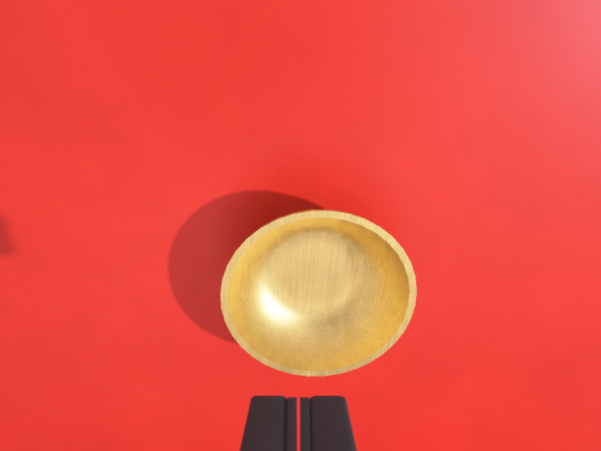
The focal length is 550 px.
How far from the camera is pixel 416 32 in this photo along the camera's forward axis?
21.1 cm

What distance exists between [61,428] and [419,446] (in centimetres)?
19.6

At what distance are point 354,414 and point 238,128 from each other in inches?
6.59

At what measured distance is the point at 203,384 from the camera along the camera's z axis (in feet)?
0.930

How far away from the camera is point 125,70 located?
214mm

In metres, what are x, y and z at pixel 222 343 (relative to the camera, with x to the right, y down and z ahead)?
(-0.039, 0.059, 0.272)

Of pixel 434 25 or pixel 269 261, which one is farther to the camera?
pixel 269 261

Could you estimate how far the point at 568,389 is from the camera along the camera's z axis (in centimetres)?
29.3

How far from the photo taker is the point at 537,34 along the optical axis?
0.700ft

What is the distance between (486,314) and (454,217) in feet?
0.188

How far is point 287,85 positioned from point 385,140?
4.6cm

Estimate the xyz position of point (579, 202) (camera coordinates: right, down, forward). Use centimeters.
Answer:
(12.4, -1.0, 24.5)

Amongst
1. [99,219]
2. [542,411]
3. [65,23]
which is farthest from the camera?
[542,411]

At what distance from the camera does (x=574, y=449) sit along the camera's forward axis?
1.027ft

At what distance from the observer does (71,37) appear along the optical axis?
208mm

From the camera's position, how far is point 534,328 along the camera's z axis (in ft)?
0.901

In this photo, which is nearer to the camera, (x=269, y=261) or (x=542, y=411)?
(x=269, y=261)

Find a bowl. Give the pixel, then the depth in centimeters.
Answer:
[318,293], 25.7 centimeters
